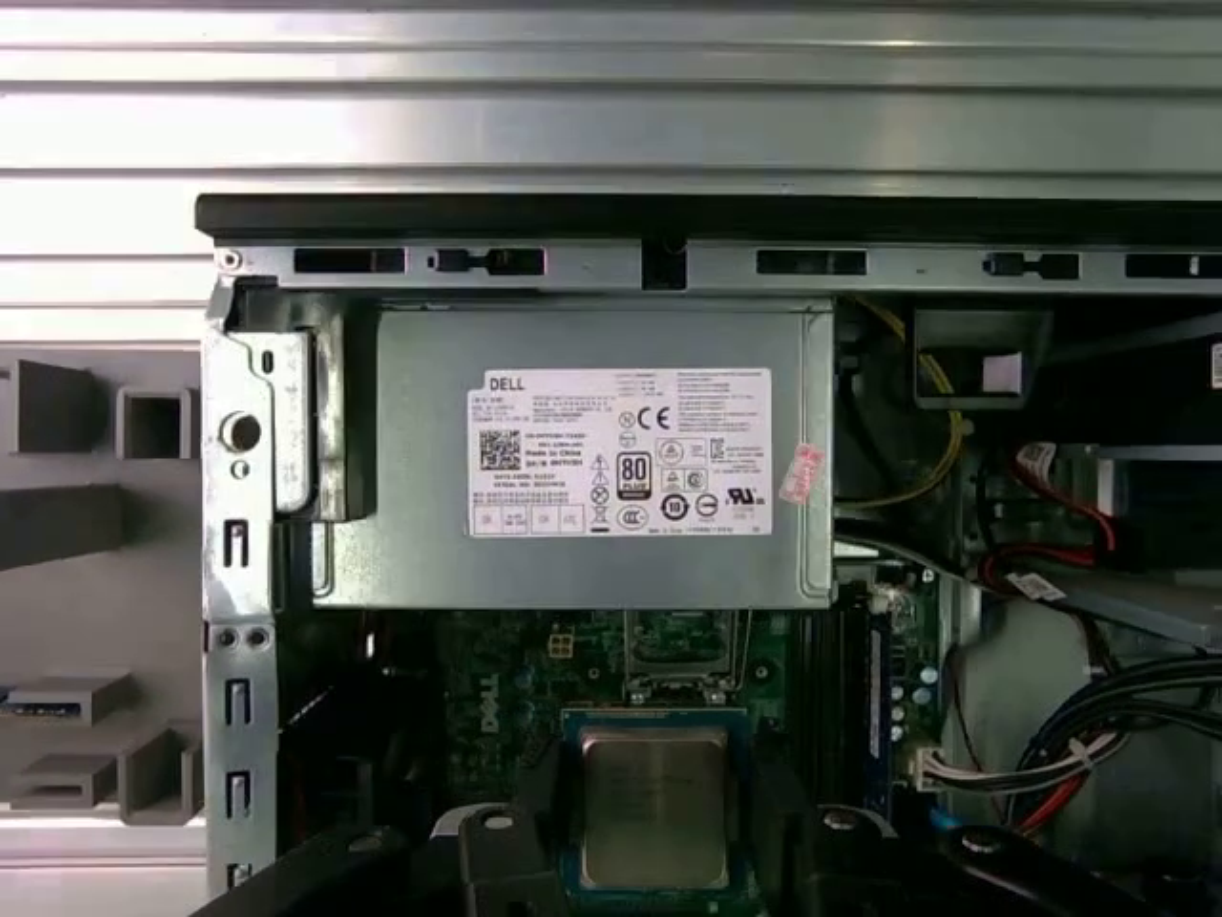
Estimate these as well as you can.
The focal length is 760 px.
Q: Would you mind estimating how wide the white label at pixel 579,453 is, in mm? A rough figure will do. Number only.
A: 42
Q: Need to know how long the white label at pixel 579,453 is before moving on. [mm] A rough figure will do. Number only.
A: 77
